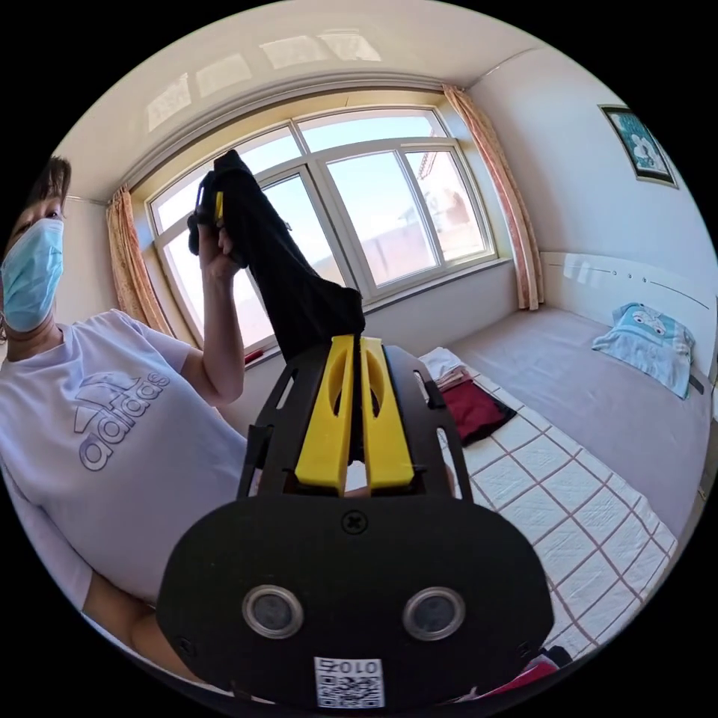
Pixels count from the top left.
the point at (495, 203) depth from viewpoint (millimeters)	1220
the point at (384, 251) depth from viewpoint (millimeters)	1410
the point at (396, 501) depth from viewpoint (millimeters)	49
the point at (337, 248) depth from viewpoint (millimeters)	1310
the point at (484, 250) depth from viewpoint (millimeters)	1546
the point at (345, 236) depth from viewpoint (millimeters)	1283
